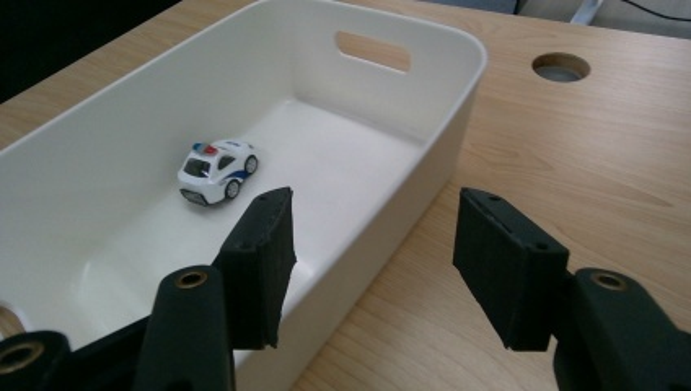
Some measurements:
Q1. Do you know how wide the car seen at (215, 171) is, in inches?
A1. 2.3 inches

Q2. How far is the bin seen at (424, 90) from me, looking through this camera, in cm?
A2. 26.1 centimeters

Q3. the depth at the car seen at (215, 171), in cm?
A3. 25.9 centimeters

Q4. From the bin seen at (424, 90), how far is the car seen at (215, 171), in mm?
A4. 165 millimeters

